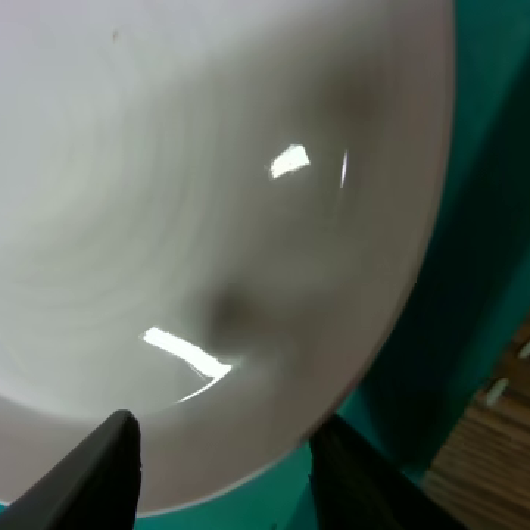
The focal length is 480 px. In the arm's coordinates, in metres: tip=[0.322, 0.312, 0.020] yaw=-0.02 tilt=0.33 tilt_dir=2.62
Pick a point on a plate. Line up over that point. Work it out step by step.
Plate: at (99, 193)
Where the gripper would land: (245, 394)
Error right in the picture ≈ -0.038 m
Error up in the picture ≈ 0.045 m
Picture right, in the arm's axes = (cos(yaw), sin(yaw)) = (cos(-0.02), sin(-0.02)) = (1.000, -0.020)
Picture up, in the arm's axes = (-sin(yaw), cos(yaw)) = (0.020, 1.000)
Move = error right × picture right + error up × picture up = -0.038 × (1.000, -0.020) + 0.045 × (0.020, 1.000) = (-0.037, 0.046) m
Target = tip + move = (0.322, 0.312) + (-0.037, 0.046) = (0.285, 0.358) m
Distance to move = √((-0.037)² + 0.046²) = 0.059 m
Lined up before moving (within 0.02 m)? 0.059 ≥ 0.02, so no
